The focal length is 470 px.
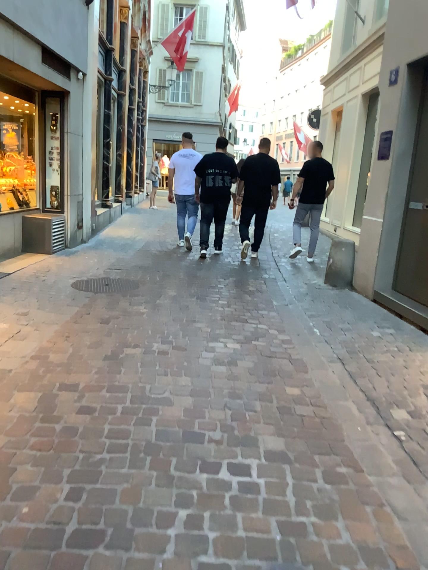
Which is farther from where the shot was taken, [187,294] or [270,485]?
[187,294]

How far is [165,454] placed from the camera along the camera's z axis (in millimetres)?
2092

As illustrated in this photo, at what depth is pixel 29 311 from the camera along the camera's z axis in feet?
13.1

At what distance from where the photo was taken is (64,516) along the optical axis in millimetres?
1679

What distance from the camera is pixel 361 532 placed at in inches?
68.3

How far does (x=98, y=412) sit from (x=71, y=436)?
244 mm

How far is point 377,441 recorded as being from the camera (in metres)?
2.33

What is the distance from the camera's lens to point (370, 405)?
107 inches

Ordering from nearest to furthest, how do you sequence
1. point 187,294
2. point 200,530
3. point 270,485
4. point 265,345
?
1. point 200,530
2. point 270,485
3. point 265,345
4. point 187,294

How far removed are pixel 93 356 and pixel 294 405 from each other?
1.34 meters

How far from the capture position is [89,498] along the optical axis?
1773mm

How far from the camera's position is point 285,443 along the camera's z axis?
89.2 inches

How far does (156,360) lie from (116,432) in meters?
0.89

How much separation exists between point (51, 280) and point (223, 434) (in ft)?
10.7

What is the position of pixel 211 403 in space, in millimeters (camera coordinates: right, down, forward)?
(-7, 682, 2602)

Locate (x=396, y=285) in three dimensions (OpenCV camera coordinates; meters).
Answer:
(1.78, 0.06, 4.61)

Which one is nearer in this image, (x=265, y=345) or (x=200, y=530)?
(x=200, y=530)

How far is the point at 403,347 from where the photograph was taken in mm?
3736

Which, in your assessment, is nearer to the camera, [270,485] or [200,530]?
[200,530]

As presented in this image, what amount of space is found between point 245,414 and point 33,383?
4.01 feet

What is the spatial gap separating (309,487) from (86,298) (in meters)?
3.01

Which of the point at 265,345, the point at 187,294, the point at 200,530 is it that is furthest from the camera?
the point at 187,294

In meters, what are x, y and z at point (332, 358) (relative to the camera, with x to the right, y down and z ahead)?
(0.87, 0.58, 3.46)
